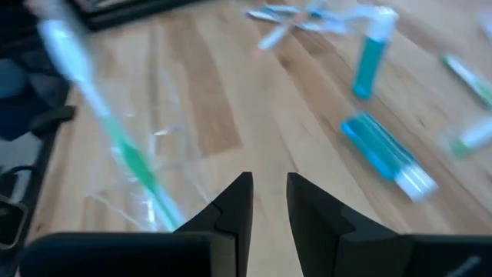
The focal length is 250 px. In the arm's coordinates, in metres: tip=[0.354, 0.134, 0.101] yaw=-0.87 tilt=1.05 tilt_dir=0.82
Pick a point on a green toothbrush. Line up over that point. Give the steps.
Green toothbrush: pixel (114, 135)
Spot straight below the gripper: (287, 252)
Offset right in the picture ≈ -0.201 m
Offset up in the picture ≈ 0.146 m
Picture right, in the arm's axes = (cos(yaw), sin(yaw)) = (cos(-0.87), sin(-0.87)) = (0.645, -0.764)
Picture up, in the arm's axes = (-sin(yaw), cos(yaw)) = (0.764, 0.645)
Move = offset right × picture right + offset up × picture up = -0.201 × (0.645, -0.764) + 0.146 × (0.764, 0.645) = (-0.018, 0.248) m
Goal = tip + move = (0.354, 0.134) + (-0.018, 0.248) = (0.336, 0.382) m
Length of the move = √((-0.018)² + 0.248²) = 0.249 m
Lined up before the move (within 0.02 m)? 0.249 ≥ 0.02, so no
